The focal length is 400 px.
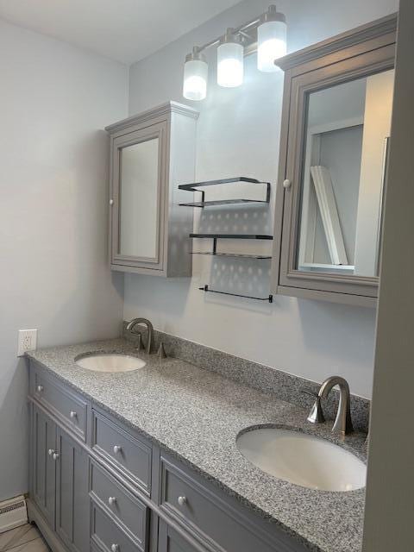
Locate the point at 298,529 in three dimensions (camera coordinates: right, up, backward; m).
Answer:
(0.20, -0.54, -0.85)

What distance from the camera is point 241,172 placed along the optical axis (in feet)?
5.86

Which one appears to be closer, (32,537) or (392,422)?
(392,422)

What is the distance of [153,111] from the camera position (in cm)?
197

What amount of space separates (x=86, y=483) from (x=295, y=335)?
106cm

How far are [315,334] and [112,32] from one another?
183 centimetres

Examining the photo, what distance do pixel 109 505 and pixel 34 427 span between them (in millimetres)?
820

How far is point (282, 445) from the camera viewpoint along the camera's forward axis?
53.0 inches

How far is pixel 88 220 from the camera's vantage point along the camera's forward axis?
2.37 m

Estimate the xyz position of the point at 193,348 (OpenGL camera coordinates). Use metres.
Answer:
(-0.07, -0.37, -2.02)

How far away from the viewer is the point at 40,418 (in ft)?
6.79

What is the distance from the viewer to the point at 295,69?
4.39 feet

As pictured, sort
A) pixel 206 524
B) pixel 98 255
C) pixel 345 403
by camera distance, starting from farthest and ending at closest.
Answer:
pixel 98 255 → pixel 345 403 → pixel 206 524

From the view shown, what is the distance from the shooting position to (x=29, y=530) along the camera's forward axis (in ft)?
7.04

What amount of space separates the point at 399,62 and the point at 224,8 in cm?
155

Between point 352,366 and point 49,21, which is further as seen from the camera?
point 49,21

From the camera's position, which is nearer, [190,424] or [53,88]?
[190,424]

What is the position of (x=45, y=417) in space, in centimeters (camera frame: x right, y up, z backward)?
(-81, -71, -202)

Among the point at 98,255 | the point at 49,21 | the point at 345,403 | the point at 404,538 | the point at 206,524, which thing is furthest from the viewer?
the point at 98,255

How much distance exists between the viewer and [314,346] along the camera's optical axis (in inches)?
59.9

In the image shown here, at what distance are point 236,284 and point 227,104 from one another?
825mm

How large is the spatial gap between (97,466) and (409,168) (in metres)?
1.55

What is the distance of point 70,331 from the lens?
235cm
